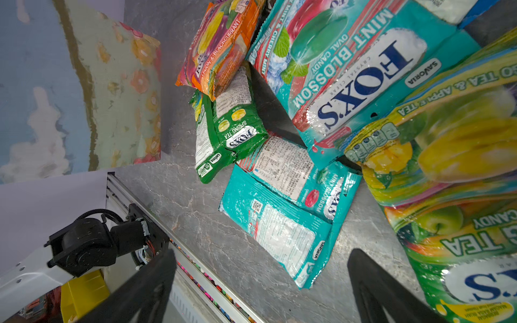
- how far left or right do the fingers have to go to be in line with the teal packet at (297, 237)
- Right: 1.4 in
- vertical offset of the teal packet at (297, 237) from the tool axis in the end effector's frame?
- Down: 2.4 in
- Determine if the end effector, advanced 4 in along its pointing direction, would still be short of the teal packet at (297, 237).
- No
